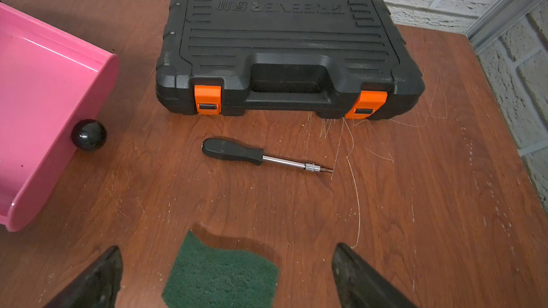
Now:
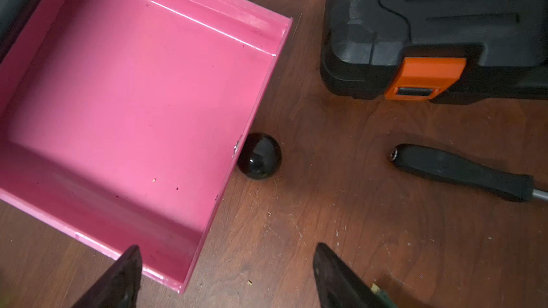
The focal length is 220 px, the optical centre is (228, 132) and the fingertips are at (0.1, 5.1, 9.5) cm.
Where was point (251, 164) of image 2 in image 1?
[81, 138]
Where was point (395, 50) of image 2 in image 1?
[186, 79]
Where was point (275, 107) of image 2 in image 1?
[132, 123]
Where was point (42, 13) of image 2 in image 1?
out of view
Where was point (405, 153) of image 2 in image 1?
[205, 143]
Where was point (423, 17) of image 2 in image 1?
[199, 64]
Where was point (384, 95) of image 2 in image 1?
[197, 110]
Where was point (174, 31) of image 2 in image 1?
[31, 57]
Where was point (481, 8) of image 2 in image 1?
[223, 62]
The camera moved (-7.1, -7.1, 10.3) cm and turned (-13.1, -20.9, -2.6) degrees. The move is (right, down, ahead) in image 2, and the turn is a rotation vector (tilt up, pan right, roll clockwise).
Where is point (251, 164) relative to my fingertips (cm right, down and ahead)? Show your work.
In image 1: (81, 138)
Lens distortion: small
Without the rotation = (81, 138) rotated by (13.1, 20.9, 2.6) degrees = (177, 85)
Parallax in y = 85 - 164 = -79 px
Pixels from centre = 85 - 132 = -47 px
Depth = (focal length * move down - pixels from centre * move ahead) / parallax = (220 * (-7.1) - (-47) * 10.3) / (-79) = (-1562 - (-484.1)) / (-79) = -1077.9 / (-79) = 13.6 cm
Right of the camera ≈ 1.5 cm
Down from the camera ≈ 1.8 cm
Offset = (right, down, depth) - fingertips = (1.5, 1.8, 13.6) - (0.1, 5.1, 9.5) = (1.4, -3.3, 4.1) cm
Is that point where the fingertips would close? no
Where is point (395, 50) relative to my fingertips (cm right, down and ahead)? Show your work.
In image 1: (186, 79)
Lens distortion: small
Without the rotation = (186, 79) rotated by (13.1, 20.9, 2.6) degrees = (271, 21)
Parallax in x = 271 - 395 = -124 px
Pixels from centre = 271 - 228 = 43 px
Depth = (focal length * move right - pixels from centre * move ahead) / parallax = (220 * (-7.1) - 43 * 10.3) / (-124) = (-1562 - 442.9) / (-124) = -2004.9 / (-124) = 16.2 cm
Right of the camera ≈ 12.4 cm
Down from the camera ≈ -5.6 cm
Offset = (right, down, depth) - fingertips = (12.4, -5.6, 16.2) - (0.1, 5.1, 9.5) = (12.3, -10.7, 6.7) cm
Is that point where the fingertips would close? no
